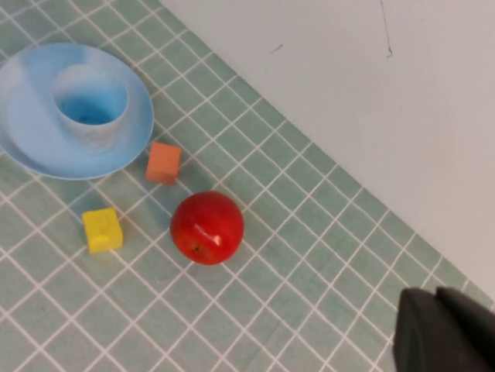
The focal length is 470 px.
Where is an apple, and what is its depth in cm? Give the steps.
Pixel: (206, 226)
Endpoints: (186, 256), (230, 199)
Span in pixels = sqrt((230 - 186)^2 + (256 - 199)^2) = 72 px
True span ≈ 8.0 cm
Depth = focal length * true span / span in pixels = 470 * 8.0 / 72 = 52.2 cm
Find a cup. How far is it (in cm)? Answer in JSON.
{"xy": [91, 103], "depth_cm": 55.9}
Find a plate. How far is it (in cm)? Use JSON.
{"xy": [31, 132], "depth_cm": 54.2}
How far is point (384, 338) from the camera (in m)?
0.585
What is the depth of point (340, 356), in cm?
56.1
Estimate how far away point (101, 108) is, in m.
0.563
